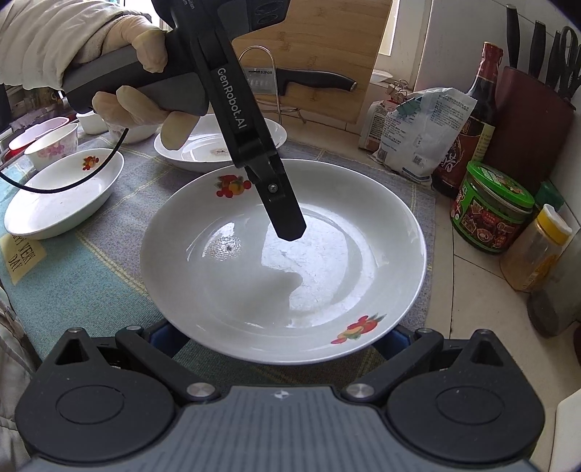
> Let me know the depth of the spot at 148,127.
Approximately 37.2 centimetres.
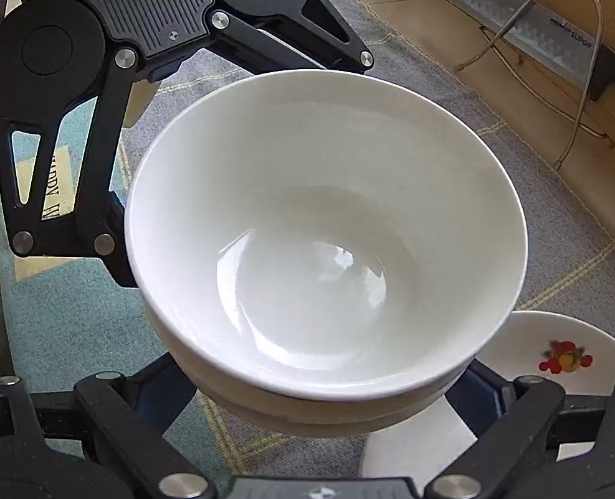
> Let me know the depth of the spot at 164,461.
Approximately 6.3 centimetres.
